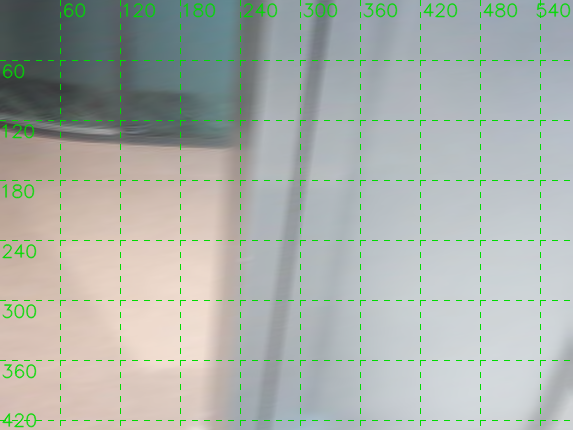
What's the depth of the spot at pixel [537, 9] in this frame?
0.31 m

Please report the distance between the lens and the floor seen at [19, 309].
1.61 m

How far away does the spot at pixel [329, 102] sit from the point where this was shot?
0.29 m

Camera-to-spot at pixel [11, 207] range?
2.13 m

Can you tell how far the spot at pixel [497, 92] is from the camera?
0.32 m

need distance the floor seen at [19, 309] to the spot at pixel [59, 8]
1.66 m

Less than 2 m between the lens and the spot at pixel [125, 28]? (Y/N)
N

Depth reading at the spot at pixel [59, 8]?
2.69 m

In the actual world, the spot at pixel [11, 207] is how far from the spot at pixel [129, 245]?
0.51 m

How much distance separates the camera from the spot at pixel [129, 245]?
2.01 m

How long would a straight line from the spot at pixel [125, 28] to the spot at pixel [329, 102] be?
2.73 m

